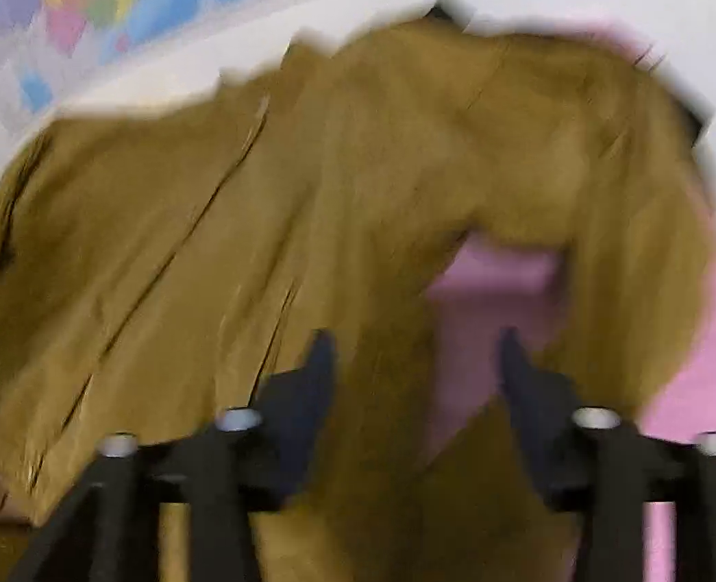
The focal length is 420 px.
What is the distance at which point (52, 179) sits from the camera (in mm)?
397

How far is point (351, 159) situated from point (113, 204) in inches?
11.45

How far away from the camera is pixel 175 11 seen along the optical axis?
436 millimetres

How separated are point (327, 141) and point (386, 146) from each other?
0.215 feet

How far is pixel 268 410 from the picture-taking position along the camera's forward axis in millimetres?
90

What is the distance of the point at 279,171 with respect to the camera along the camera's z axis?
0.345 metres

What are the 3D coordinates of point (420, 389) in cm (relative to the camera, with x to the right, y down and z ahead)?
(2.7, 4.5, 18.6)

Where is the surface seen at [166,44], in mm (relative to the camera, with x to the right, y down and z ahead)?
(-284, -330, 477)

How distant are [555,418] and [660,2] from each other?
1.604ft

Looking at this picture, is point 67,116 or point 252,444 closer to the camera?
point 252,444

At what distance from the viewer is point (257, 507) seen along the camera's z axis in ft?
0.238

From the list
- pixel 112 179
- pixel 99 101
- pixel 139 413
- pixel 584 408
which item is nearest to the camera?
pixel 584 408

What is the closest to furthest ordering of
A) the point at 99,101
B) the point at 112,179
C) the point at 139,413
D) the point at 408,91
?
1. the point at 139,413
2. the point at 408,91
3. the point at 112,179
4. the point at 99,101

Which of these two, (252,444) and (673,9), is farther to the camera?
(673,9)

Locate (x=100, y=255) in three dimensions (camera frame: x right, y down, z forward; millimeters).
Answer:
(-255, -26, 359)

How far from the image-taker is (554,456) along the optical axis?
7.0 cm

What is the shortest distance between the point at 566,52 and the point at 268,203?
25.5 centimetres

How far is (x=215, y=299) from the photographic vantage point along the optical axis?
259 millimetres

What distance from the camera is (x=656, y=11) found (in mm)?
301

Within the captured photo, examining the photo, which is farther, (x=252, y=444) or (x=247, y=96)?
(x=247, y=96)

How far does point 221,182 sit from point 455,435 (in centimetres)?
31.4

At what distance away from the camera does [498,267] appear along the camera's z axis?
0.215m

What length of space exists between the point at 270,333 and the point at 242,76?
42.4 cm
